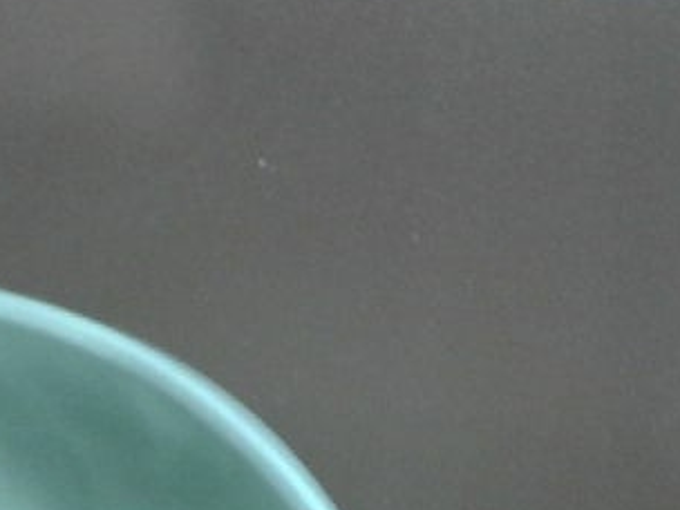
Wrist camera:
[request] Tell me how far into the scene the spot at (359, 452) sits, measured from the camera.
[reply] Around 17.4 cm.
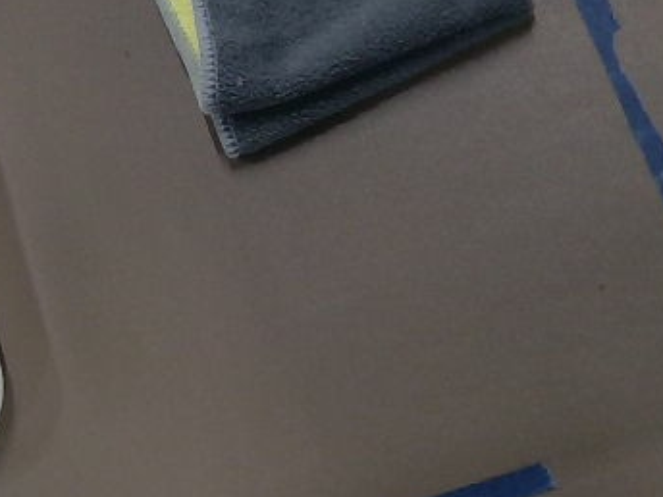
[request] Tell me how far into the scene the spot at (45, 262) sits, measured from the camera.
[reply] Around 35.6 cm.
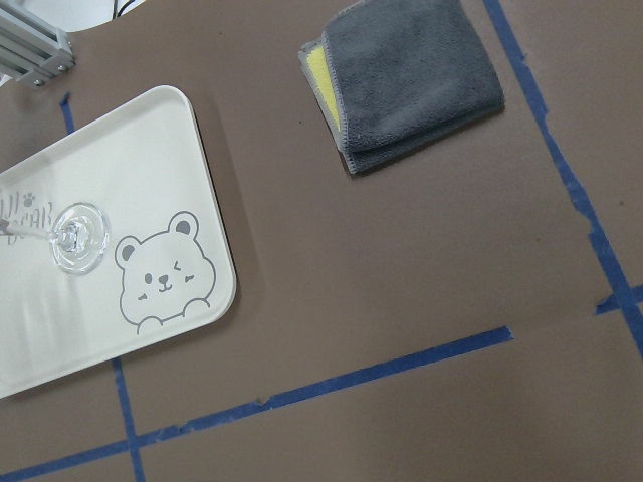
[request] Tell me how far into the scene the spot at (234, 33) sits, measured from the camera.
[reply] Around 42.1 cm.
